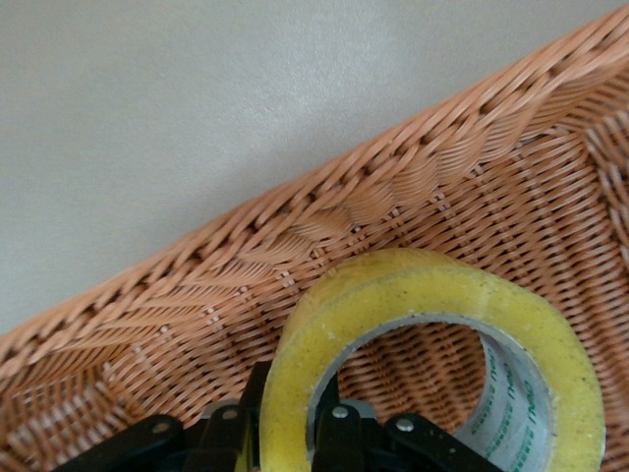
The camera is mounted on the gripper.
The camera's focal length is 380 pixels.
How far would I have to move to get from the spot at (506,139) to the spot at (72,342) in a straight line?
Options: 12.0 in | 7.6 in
7.6 in
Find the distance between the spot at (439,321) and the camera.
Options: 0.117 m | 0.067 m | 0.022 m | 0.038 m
0.117 m
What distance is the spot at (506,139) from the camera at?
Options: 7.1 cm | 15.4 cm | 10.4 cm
15.4 cm
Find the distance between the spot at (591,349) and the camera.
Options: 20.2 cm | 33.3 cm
20.2 cm
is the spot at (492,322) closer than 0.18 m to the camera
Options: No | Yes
Yes
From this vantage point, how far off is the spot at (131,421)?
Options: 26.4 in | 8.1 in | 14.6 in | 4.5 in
8.1 in
